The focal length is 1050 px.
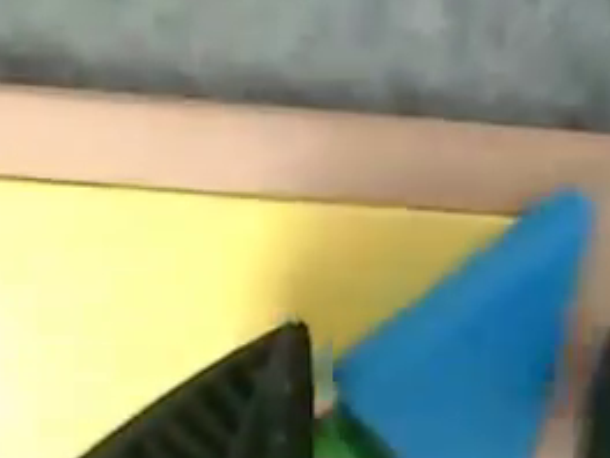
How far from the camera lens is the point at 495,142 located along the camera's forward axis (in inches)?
4.79

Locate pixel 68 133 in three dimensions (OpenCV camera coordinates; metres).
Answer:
(-0.028, -0.011, 0.124)

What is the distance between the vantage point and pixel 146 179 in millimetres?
124

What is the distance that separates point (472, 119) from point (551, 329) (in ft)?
0.090

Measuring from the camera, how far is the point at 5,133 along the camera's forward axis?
0.124 metres

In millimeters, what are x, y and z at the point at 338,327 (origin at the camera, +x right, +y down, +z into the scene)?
(4, 12, 126)

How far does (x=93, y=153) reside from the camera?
4.88 inches

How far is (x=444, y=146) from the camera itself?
122 millimetres

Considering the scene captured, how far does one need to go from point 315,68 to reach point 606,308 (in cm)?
4.6

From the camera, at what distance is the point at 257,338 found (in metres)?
0.123

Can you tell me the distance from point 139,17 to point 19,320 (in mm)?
39

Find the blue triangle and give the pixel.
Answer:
[477, 338]

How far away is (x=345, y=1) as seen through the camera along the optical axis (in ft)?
0.416

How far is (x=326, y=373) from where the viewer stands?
4.99 inches

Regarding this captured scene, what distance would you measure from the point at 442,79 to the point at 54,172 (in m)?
0.048
